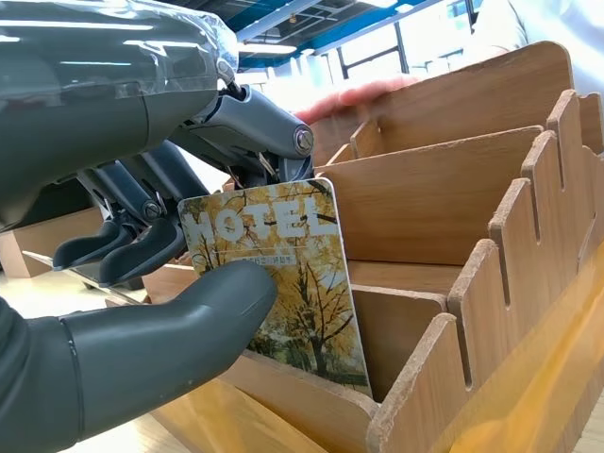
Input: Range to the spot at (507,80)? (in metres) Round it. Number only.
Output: 0.22
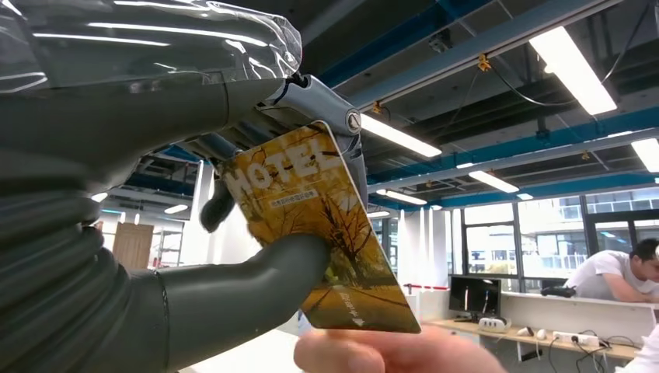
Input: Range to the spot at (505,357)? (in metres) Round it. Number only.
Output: 2.23
